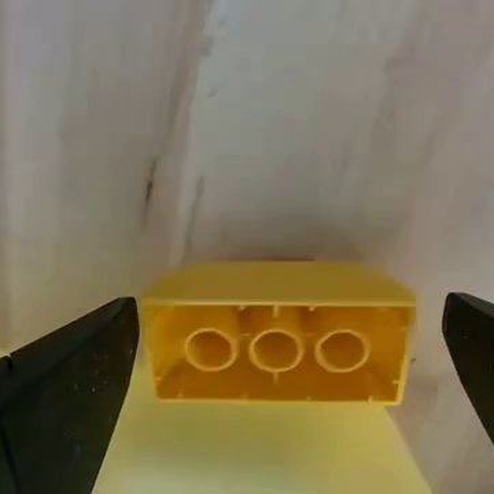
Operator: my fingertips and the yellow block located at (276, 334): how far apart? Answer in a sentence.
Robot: The distance from the fingertips to the yellow block located at (276, 334) is 0.7 cm.
